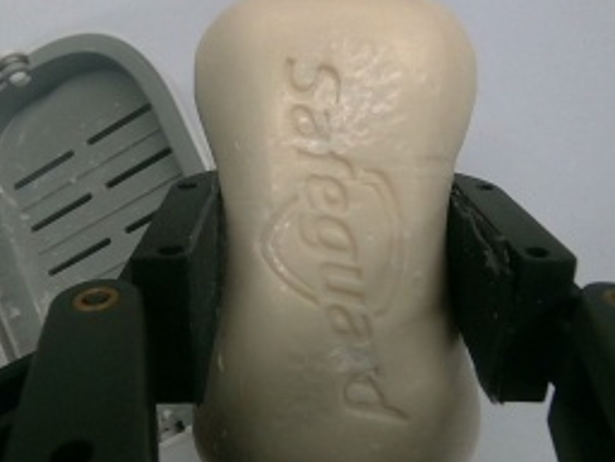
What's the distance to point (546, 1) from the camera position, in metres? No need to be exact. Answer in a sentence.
Point (546, 1) sits 0.22 m from the camera.
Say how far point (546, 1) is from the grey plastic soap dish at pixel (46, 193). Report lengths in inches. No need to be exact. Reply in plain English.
Straight-line distance, point (546, 1) to the grey plastic soap dish at pixel (46, 193): 8 in.
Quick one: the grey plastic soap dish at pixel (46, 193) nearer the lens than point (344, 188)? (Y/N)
N.
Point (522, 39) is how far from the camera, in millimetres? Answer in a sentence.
From where the picture was taken, point (522, 39) is about 221 mm away.
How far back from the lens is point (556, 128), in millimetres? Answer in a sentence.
The camera sees point (556, 128) at a depth of 216 mm.
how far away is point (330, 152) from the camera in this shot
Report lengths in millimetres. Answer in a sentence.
In this image, the depth of point (330, 152) is roughly 75 mm.
